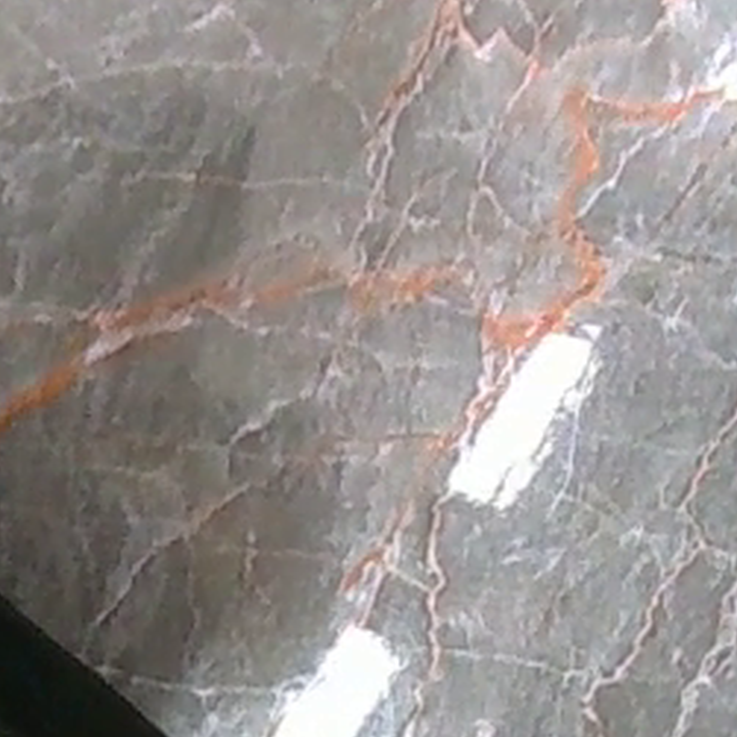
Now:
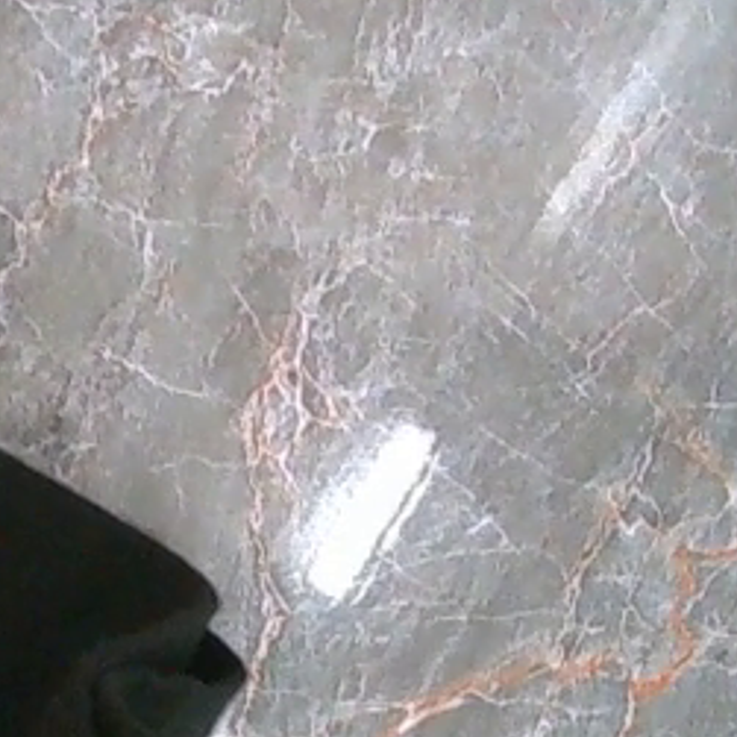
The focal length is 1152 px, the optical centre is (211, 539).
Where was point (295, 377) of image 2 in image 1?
out of view
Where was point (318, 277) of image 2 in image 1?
out of view
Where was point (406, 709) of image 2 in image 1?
[95, 323]
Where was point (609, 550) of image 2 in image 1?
[444, 85]
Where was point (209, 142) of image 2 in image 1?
out of view
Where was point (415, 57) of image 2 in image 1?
out of view
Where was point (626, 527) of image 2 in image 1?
[476, 46]
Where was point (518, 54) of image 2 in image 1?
out of view
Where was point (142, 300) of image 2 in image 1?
out of view
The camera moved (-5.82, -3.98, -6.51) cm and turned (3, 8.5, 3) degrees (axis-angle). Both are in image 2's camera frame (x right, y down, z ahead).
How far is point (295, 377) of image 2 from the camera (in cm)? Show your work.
In image 1: out of view, so can't triangulate
Depth by eye ≈ 15.9 cm
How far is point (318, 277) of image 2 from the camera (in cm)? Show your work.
In image 1: out of view, so can't triangulate
Depth by eye ≈ 15.7 cm
